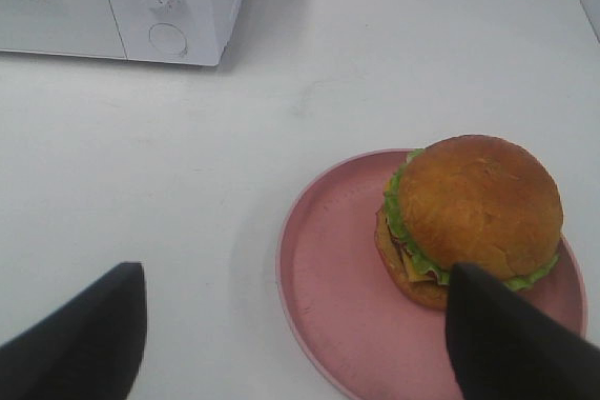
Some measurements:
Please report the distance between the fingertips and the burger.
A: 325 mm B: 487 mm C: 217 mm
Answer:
C
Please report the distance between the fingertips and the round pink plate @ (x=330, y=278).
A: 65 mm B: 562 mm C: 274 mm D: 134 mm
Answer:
C
